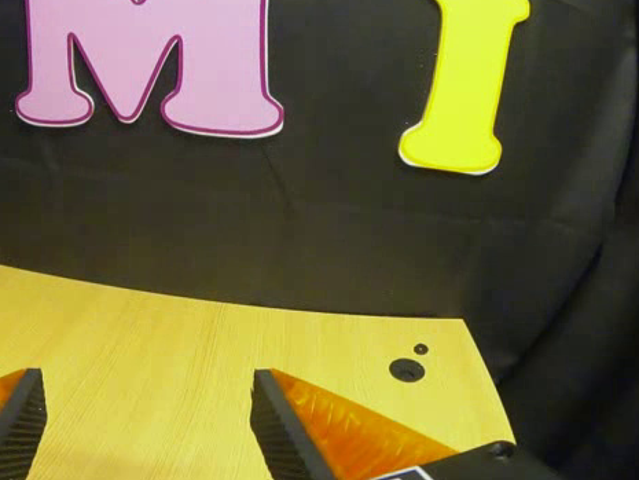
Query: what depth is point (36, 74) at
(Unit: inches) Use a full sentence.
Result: The distance between the lens and point (36, 74) is 16.8 inches.
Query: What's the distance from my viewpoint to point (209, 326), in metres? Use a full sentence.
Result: Point (209, 326) sits 0.633 metres from the camera.
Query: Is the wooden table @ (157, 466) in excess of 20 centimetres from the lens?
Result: yes
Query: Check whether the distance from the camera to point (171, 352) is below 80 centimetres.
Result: yes
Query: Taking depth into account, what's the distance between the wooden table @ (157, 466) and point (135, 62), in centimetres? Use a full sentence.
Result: The estimated distance from point (135, 62) to the wooden table @ (157, 466) is 52.2 centimetres.
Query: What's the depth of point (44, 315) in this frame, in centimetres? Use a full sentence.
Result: The range from the camera to point (44, 315) is 55.0 centimetres.
